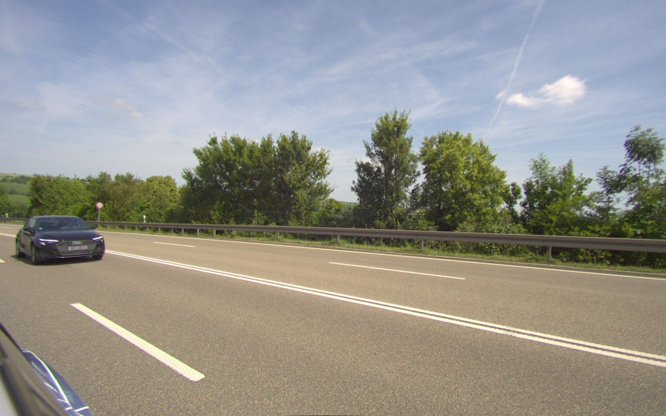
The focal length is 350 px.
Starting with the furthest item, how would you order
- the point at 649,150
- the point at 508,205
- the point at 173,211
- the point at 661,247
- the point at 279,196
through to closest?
the point at 173,211 → the point at 279,196 → the point at 508,205 → the point at 649,150 → the point at 661,247

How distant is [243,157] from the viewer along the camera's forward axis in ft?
83.4

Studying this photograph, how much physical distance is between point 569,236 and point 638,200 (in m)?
2.12

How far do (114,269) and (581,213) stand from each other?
48.6 feet

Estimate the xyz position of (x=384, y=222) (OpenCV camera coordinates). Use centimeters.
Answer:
(273, 76, 1679)

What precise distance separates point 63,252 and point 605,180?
18185 millimetres

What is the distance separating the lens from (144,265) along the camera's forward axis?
398 inches

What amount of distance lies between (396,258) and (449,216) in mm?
5036

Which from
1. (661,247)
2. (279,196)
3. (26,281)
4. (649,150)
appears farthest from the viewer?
(279,196)

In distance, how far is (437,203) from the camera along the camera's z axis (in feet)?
53.9

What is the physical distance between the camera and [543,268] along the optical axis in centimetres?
947

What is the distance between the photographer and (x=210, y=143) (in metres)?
25.0

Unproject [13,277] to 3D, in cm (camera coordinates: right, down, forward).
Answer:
(-741, 163, 816)

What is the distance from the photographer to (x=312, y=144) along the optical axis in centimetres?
2283

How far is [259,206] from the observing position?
23767 millimetres

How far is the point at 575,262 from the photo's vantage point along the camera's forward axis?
9.72 m

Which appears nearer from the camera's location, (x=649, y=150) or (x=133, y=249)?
(x=649, y=150)

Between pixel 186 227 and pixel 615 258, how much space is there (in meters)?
22.8

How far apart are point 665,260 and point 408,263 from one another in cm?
741

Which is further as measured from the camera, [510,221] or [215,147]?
[215,147]

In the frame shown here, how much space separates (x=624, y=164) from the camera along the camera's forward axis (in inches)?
451

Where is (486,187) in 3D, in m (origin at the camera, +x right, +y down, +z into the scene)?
(7.85, -0.94, 17.10)

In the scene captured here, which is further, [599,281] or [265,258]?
[265,258]
